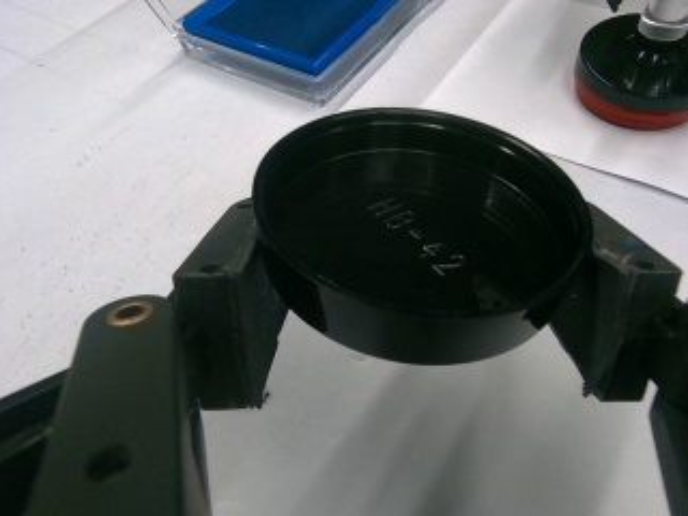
(1) camera to the round black cap seen at (x=418, y=231) distance pls
No need to be exact. Don't use digits.
Solution: Eighty-three millimetres.
(2) The spot at pixel (x=50, y=177): how much farther than the spot at pixel (x=652, y=170)? No need to be exact. Don't use digits.
Solution: Forty-five millimetres.
(3) Distance from camera to the spot at pixel (x=441, y=39): does it exceed 100 millimetres? Return a boolean.
Solution: True
(4) Is the spot at pixel (x=598, y=50) nearer than 310 millimetres to the camera or not? Return a boolean.
Solution: True
(5) From this vantage point, how far off is the spot at pixel (x=347, y=87)? No need to be exact. Don't use digits.
Solution: Two hundred eight millimetres.
(6) What's the camera's distance to the spot at pixel (x=65, y=231)? No need to be exact. Don't use digits.
Solution: One hundred eighty-three millimetres.
(7) What depth would a depth sensor at the camera report for the spot at pixel (x=428, y=233)? No need to be exact. Don't use digits.
Solution: Eighty-three millimetres.
(8) How far is it from the spot at pixel (x=347, y=87) over to the round black cap seen at (x=418, y=231)? No need to be exact. Don't use digits.
Solution: One hundred forty-four millimetres.
